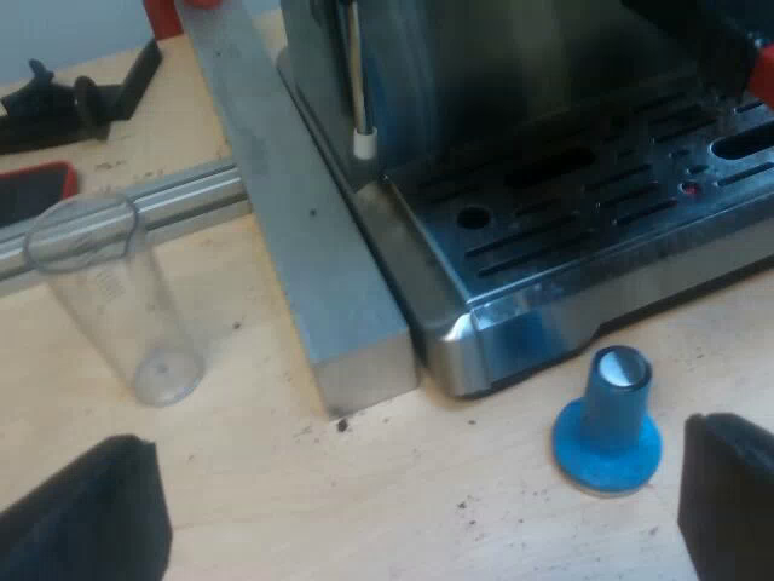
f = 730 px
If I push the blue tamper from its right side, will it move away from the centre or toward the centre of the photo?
toward the centre
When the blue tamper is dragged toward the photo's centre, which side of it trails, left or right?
right
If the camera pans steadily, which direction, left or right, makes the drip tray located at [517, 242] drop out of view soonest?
left
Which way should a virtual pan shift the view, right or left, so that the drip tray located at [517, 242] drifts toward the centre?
right
